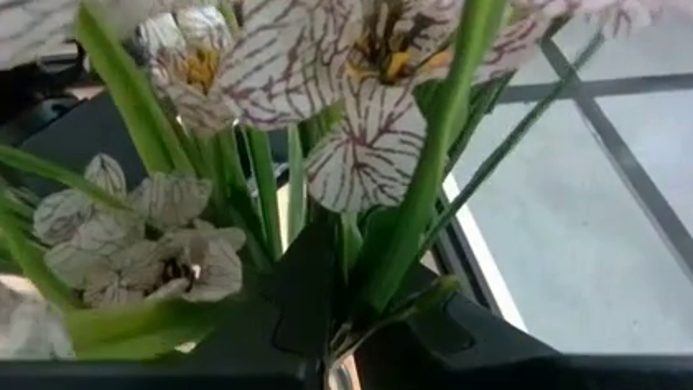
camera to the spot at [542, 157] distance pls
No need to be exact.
170 cm from the camera.
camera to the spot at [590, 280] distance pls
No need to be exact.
149 cm from the camera.
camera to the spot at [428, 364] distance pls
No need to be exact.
6 cm from the camera.
